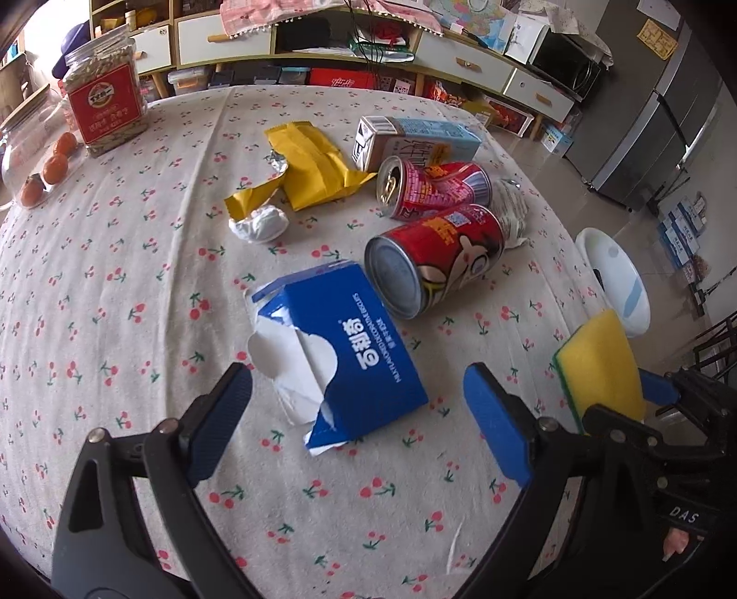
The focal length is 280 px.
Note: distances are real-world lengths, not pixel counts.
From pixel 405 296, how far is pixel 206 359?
11.7 cm

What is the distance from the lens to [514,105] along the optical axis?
1057 millimetres

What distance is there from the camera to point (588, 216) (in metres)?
0.98

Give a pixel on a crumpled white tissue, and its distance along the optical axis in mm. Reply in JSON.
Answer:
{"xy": [260, 224], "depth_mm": 164}

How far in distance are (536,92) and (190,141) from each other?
1502mm

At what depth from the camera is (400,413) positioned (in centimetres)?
12.9

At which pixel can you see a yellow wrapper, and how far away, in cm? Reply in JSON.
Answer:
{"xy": [309, 171], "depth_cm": 20.8}

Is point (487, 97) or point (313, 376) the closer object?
point (313, 376)

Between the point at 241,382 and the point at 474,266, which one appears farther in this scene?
the point at 474,266

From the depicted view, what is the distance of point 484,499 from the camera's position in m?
0.12

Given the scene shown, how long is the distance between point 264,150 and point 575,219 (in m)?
1.23

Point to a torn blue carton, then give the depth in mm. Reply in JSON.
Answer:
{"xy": [350, 360], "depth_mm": 137}

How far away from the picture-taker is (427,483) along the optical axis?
12.6 centimetres

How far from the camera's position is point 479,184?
0.19 meters

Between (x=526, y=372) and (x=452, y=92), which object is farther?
(x=452, y=92)

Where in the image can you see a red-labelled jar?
[104, 111]

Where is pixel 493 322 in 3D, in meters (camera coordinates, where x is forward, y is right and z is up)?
(0.186, 0.098, -0.024)

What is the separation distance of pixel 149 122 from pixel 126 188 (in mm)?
135

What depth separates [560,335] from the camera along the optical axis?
0.19 m

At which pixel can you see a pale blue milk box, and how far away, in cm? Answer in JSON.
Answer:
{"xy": [415, 141], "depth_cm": 21.3}

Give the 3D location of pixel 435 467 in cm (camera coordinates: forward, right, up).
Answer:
(13.2, 4.4, -10.0)

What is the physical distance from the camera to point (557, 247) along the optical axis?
25.6 cm
